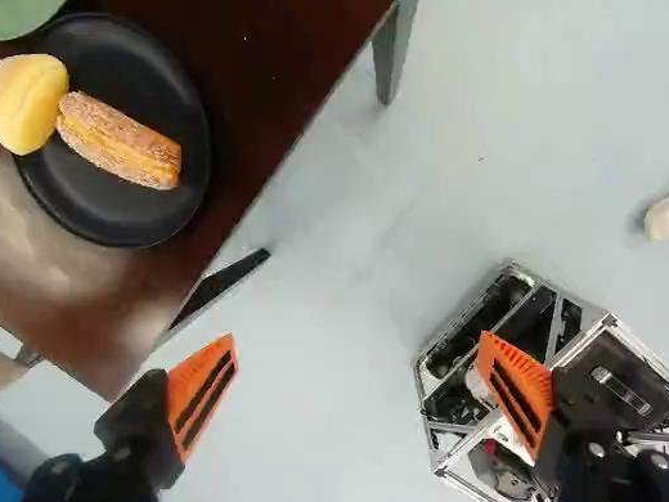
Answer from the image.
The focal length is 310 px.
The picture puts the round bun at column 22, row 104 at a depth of 12.3in.
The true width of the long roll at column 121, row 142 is 2.5in.
